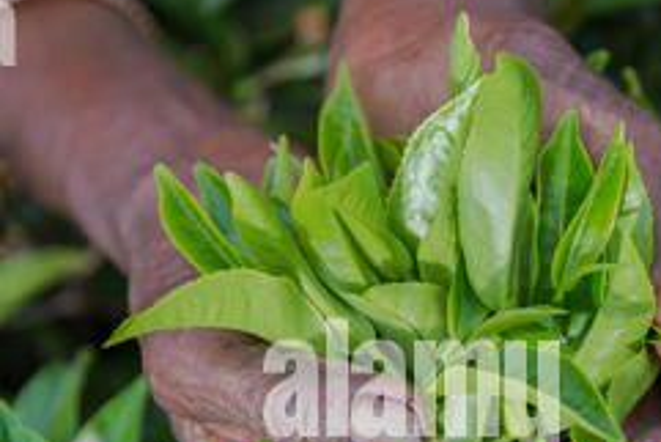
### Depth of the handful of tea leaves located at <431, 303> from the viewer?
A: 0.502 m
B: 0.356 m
A

